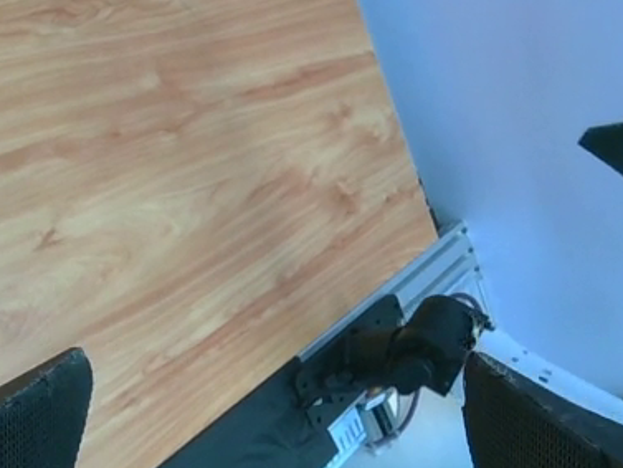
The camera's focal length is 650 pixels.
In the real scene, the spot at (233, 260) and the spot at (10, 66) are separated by 250 millimetres, point to point.
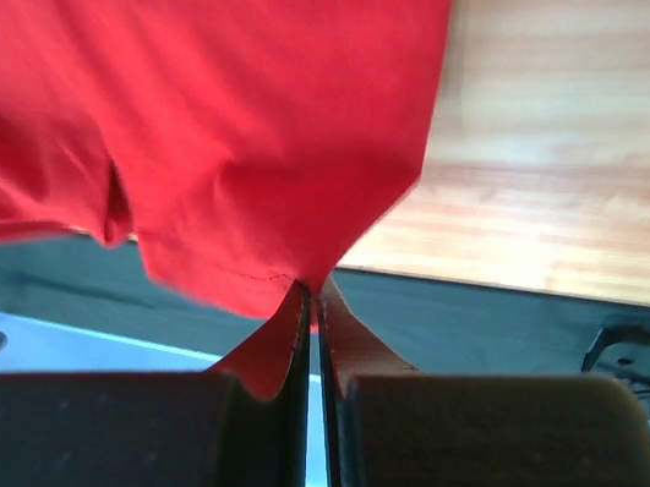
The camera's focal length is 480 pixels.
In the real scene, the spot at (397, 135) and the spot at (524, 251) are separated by 75 millimetres, point to point.
